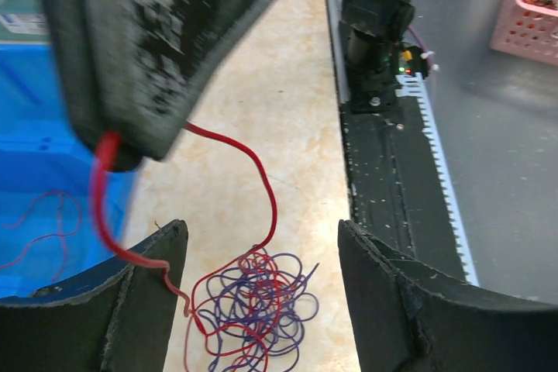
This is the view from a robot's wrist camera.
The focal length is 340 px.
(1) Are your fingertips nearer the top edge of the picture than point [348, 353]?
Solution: yes
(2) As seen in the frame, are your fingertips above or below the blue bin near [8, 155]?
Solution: below
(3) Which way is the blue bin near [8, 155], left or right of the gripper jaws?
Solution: left
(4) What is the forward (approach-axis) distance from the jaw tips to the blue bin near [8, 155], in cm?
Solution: 18.6 centimeters
